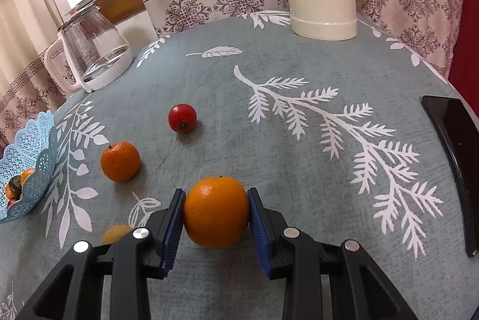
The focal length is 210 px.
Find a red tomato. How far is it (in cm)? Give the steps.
Position in the image: (182, 118)
Edges: (167, 118), (197, 118)
Apparent size = 197 - 167 = 30 px
True size ~ 2.9 cm
Depth = focal length * true size / apparent size = 210 * 2.9 / 30 = 20.3 cm
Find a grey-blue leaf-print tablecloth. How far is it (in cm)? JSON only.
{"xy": [285, 155], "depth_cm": 15.0}
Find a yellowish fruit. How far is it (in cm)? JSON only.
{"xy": [116, 232], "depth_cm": 12.5}
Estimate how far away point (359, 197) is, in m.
0.108
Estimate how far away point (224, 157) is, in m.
0.168
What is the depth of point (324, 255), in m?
0.064
